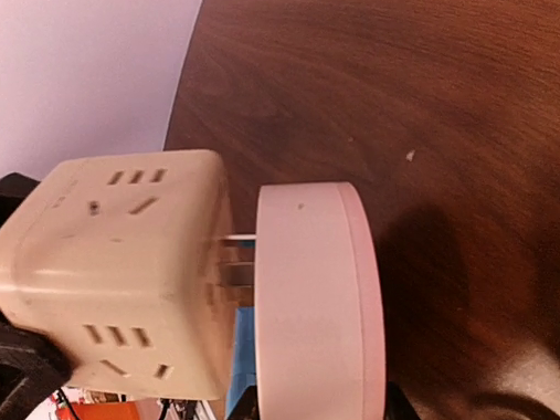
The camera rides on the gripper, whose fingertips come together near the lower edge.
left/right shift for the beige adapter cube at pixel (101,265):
Left 44 mm.
